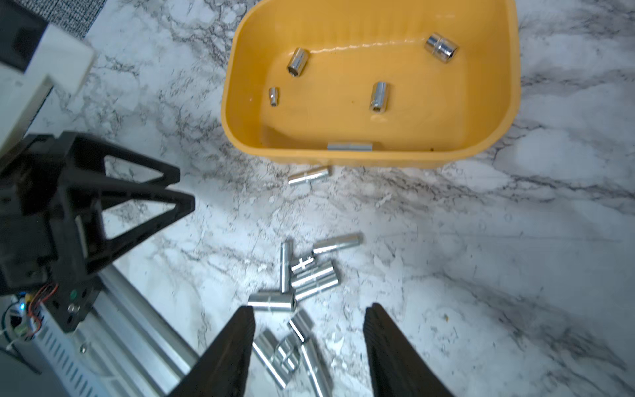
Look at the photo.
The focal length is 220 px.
How far must the end effector travel sideways and vertically to aim directly at the yellow storage box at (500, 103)?
1) right: 0.139 m, up: 0.070 m
2) left: 0.139 m, up: 0.070 m
3) right: 0.139 m, down: 0.070 m
4) left: 0.139 m, down: 0.070 m
1
How far does the hand have to reach forward to get level with the yellow storage box?
1) 0.113 m
2) 0.073 m
1
